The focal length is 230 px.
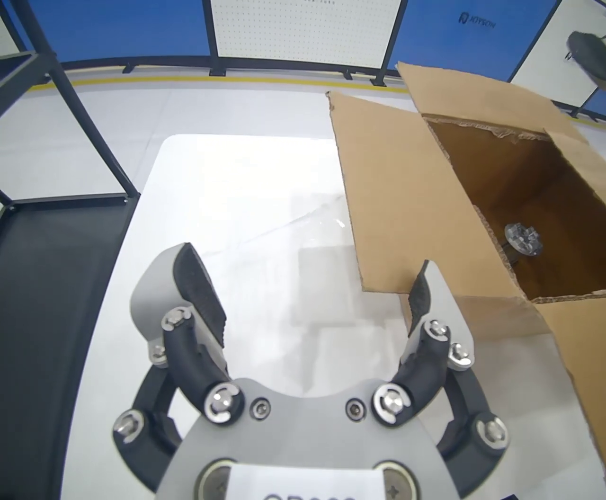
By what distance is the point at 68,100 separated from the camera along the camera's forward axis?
376 mm

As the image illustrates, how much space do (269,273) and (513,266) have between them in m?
0.39

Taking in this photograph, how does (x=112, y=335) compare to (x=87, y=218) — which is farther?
(x=87, y=218)

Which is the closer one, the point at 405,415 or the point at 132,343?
the point at 405,415

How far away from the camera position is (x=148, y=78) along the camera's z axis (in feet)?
5.84

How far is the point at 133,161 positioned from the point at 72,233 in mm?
962

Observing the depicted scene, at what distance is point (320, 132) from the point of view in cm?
161.7

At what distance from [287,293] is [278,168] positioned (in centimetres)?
24.8

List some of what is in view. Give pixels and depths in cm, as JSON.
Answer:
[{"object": "glossy white bench", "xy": [236, 199], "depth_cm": 37.5}, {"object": "black rack post", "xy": [79, 105], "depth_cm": 39.9}, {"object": "box", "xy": [403, 190], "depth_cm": 17.6}]

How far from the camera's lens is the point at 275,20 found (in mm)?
1654

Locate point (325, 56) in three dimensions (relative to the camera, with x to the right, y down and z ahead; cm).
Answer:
(14.9, -170.0, 191.4)

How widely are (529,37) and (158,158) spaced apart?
132.10 inches

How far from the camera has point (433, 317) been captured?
0.09 metres

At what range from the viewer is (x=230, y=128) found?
1531 mm

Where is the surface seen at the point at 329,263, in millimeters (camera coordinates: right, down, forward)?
(31, 19, 329)

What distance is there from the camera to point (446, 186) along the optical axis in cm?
18.9

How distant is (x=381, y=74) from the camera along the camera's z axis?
2.08 meters

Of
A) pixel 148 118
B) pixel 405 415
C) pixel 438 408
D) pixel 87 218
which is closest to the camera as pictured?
pixel 405 415
